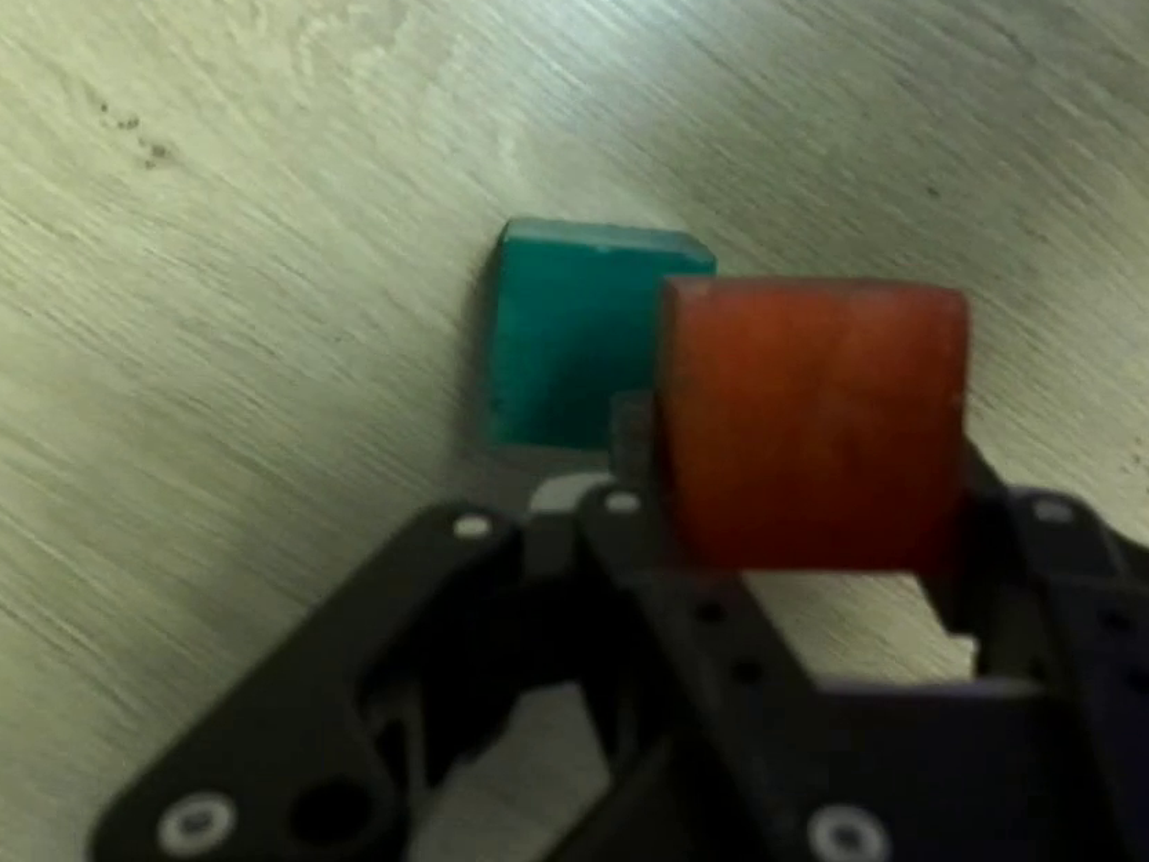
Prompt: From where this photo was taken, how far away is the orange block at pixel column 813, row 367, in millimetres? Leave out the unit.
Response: 135

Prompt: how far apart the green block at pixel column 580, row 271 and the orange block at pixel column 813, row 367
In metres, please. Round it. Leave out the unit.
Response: 0.10

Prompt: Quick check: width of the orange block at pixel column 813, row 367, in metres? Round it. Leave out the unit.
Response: 0.04

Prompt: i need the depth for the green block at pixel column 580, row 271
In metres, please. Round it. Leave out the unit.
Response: 0.22

